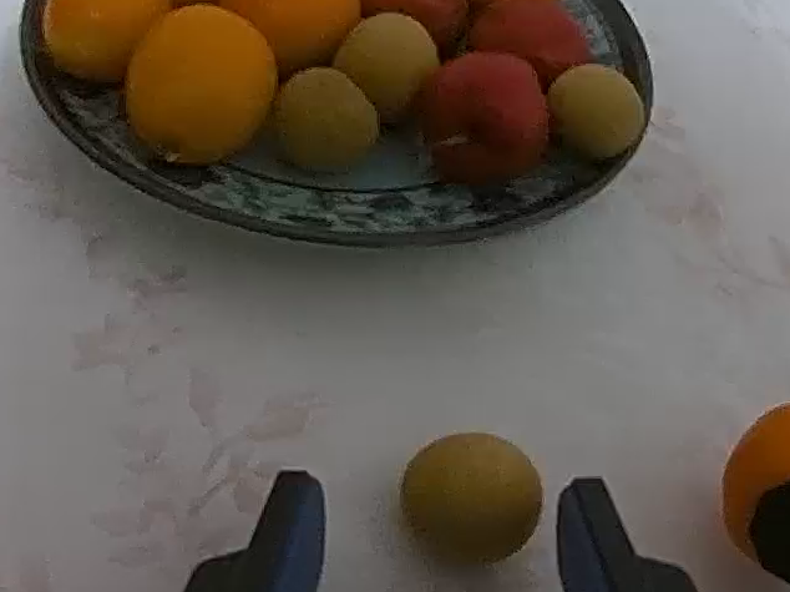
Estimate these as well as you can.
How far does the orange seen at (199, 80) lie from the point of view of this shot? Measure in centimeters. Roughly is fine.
15 centimeters
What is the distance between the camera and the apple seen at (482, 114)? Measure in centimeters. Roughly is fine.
16 centimeters
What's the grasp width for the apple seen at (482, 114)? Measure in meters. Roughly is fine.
0.03 meters
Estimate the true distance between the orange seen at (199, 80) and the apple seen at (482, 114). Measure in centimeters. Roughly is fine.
6 centimeters
